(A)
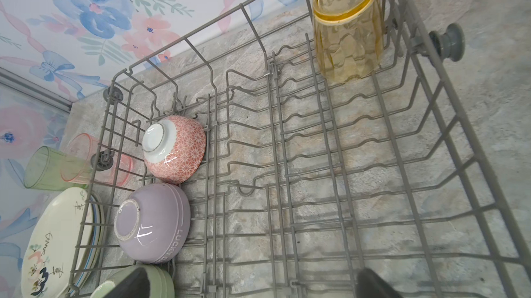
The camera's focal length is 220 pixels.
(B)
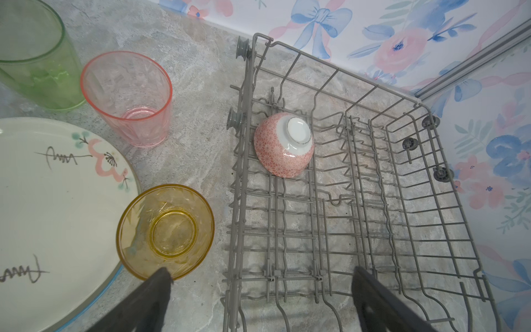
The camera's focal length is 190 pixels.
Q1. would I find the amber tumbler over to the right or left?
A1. left

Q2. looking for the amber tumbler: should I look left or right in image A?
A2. right

